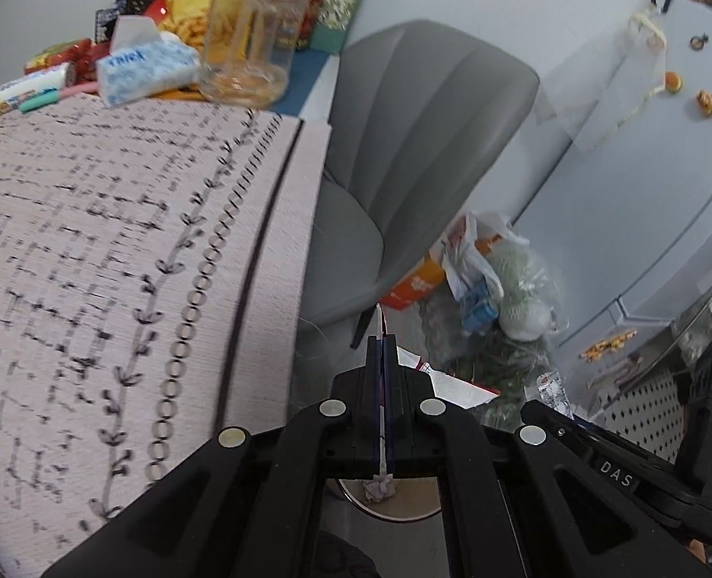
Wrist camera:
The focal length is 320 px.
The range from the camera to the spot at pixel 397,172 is 64.2 centimeters.
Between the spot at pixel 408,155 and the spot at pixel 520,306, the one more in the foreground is the spot at pixel 408,155.
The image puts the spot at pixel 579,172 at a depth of 73.6 centimeters.
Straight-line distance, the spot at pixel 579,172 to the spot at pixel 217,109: 93.5 centimeters.
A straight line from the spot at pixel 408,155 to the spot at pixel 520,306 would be 48.5 centimeters long.
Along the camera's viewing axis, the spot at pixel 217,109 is 31.2 centimeters out.
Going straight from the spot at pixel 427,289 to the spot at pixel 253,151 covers 84.4 centimeters.
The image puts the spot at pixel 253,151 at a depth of 28.1 centimeters.
